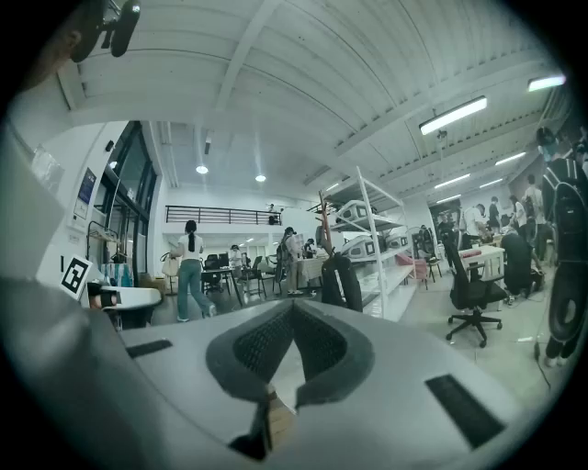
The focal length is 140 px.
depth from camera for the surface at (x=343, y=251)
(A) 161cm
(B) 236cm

A

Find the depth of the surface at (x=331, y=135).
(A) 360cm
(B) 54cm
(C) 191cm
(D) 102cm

C

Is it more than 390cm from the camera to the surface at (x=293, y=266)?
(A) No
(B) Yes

A

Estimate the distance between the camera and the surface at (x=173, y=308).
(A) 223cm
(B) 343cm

A

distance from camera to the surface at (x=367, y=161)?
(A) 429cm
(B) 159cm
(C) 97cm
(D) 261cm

D

